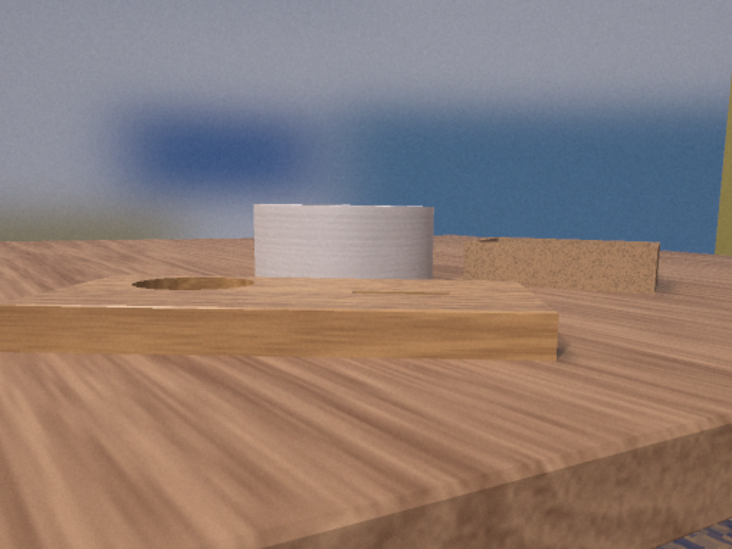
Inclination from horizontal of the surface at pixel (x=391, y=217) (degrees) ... 90
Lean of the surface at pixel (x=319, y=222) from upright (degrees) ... 0
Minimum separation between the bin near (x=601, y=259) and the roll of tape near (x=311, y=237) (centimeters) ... 2.1
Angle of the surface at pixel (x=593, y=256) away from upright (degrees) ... 0
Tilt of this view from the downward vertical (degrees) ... 84
